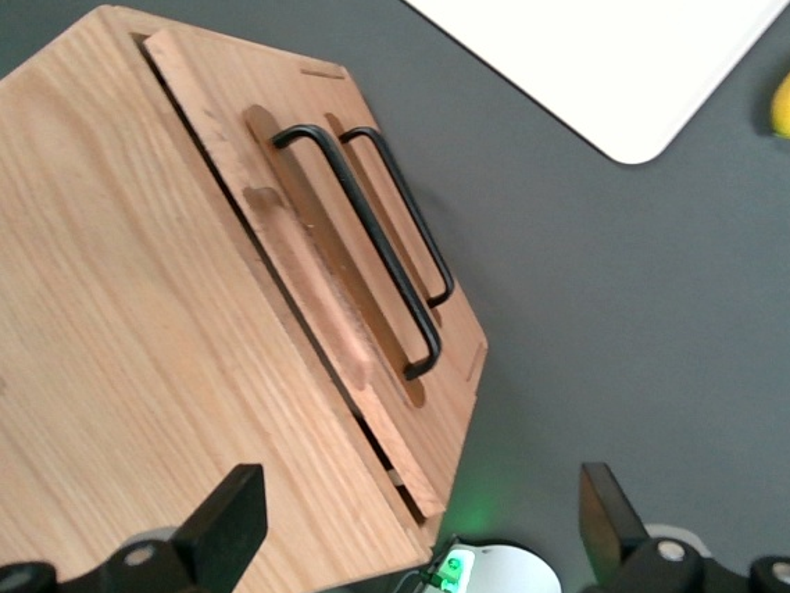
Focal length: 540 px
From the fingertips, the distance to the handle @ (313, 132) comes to two hundred fourteen millimetres.
